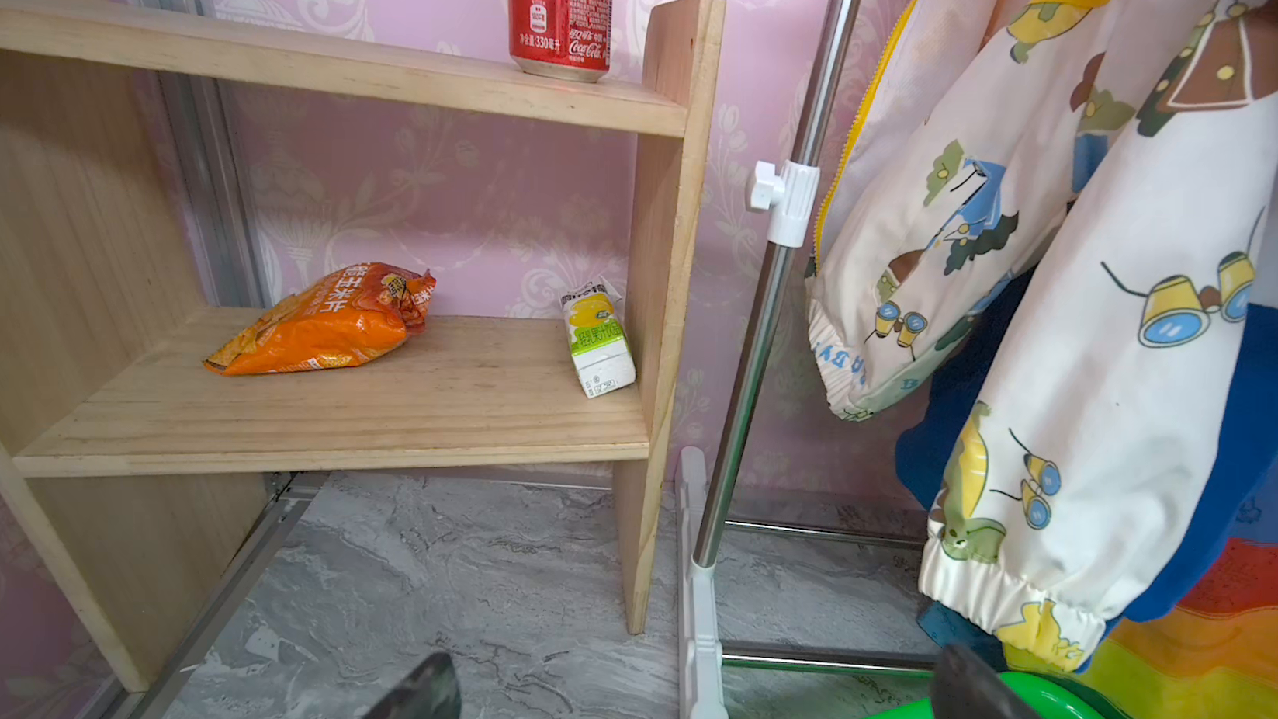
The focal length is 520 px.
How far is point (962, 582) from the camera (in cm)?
27.0
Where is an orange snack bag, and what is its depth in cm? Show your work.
Location: (359, 311)
Opposite edges: (303, 291), (343, 367)
Apparent size = √((343 − 303)² + (367 − 291)²) = 86 px
Real size ≈ 6.5 cm
Depth = focal length × real size / apparent size = 520 × 6.5 / 86 = 39.3 cm
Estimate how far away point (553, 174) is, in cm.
51.9
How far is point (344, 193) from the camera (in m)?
0.507
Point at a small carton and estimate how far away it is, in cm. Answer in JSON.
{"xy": [597, 340], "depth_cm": 41.4}
